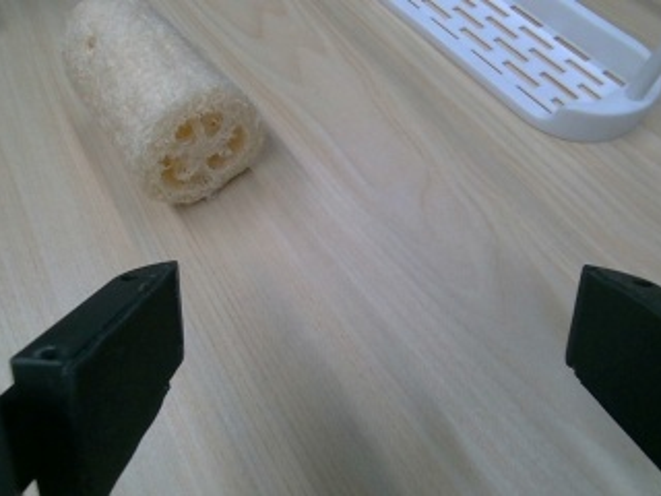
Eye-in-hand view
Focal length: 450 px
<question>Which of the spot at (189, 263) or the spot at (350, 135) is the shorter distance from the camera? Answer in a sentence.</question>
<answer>Of the two, the spot at (189, 263) and the spot at (350, 135), the one nearest the camera is the spot at (189, 263).</answer>
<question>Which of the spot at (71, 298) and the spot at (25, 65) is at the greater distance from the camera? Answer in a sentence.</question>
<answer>Seen from the camera, of the spot at (71, 298) and the spot at (25, 65) the further one is the spot at (25, 65).</answer>
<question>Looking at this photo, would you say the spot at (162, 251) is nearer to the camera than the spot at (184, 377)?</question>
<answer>No</answer>
